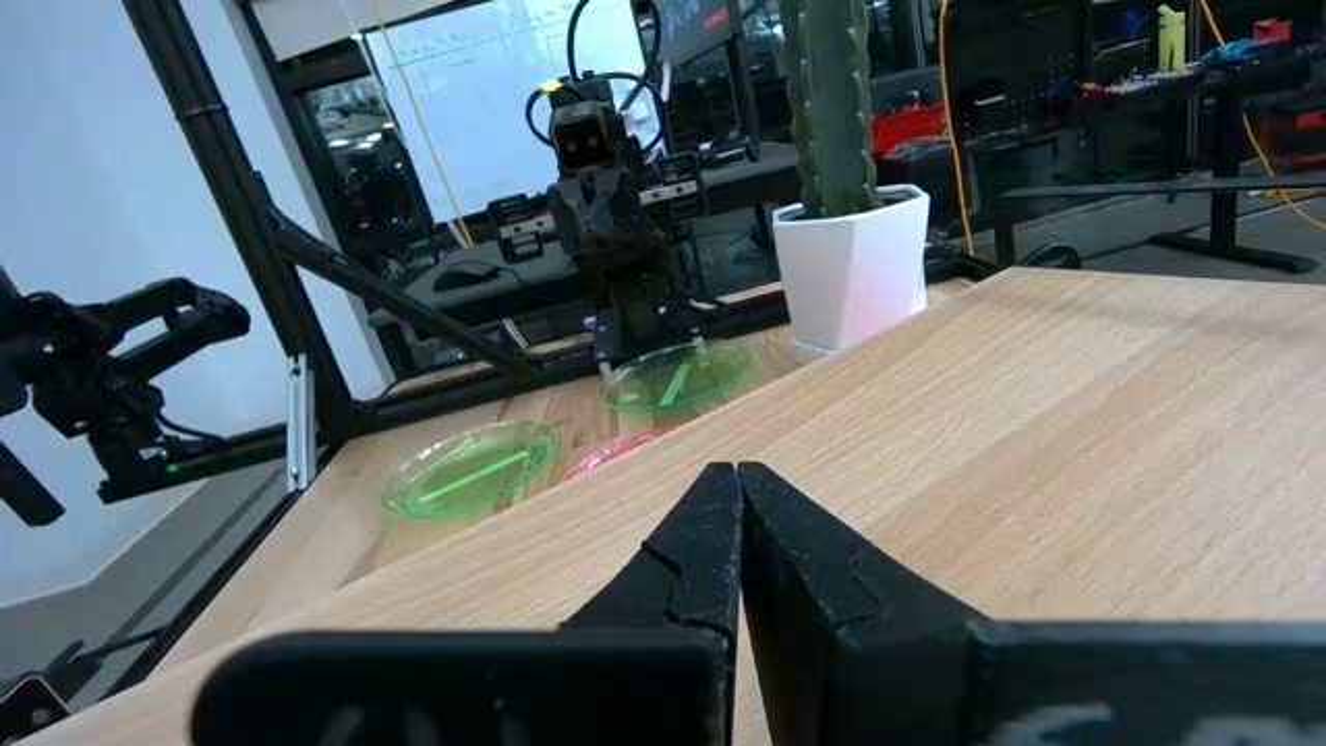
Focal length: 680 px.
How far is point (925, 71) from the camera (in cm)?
315.9
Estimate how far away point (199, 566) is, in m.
0.561
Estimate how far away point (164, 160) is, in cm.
307.1
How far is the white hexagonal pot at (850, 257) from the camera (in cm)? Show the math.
Real span ≈ 11.9 cm
Edges: (784, 284), (923, 261)
Span in the image = sqrt((923 - 784)^2 + (284 - 261)^2) = 141 px
Depth = focal length * real span / span in the image = 680 * 11.9 / 141 = 57.4 cm
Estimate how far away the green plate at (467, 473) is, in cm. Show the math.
Real span ≈ 15.6 cm
Edges: (384, 500), (555, 443)
Span in the image = sqrt((555 - 384)^2 + (500 - 443)^2) = 180 px
Depth = focal length * real span / span in the image = 680 * 15.6 / 180 = 58.9 cm
